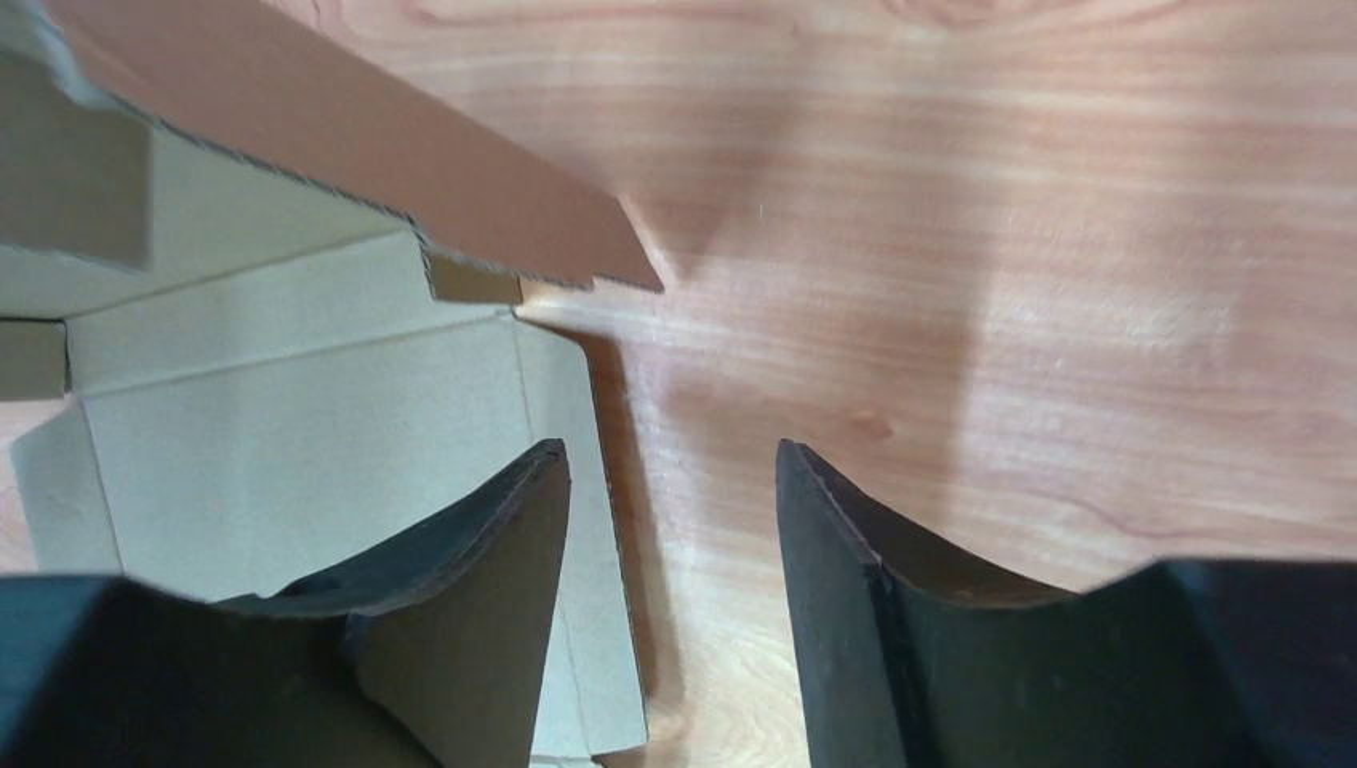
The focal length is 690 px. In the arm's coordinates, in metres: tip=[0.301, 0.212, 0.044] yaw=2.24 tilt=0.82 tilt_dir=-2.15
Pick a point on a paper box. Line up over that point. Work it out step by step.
Paper box: pixel (232, 280)
Going straight down, the gripper lands at: (691, 435)
Offset right in the picture ≈ -0.157 m
Offset up in the picture ≈ 0.043 m
Picture right, in the arm's axes = (cos(yaw), sin(yaw)) = (cos(2.24), sin(2.24)) = (-0.620, 0.784)
Picture up, in the arm's axes = (-sin(yaw), cos(yaw)) = (-0.784, -0.620)
Move = offset right · picture right + offset up · picture up = -0.157 · (-0.620, 0.784) + 0.043 · (-0.784, -0.620) = (0.064, -0.150) m
Goal = tip + move = (0.301, 0.212) + (0.064, -0.150) = (0.365, 0.062) m
Distance to move = √(0.064² + (-0.150)²) = 0.163 m
Already lined up (within 0.02 m)? 0.163 ≥ 0.02, so no
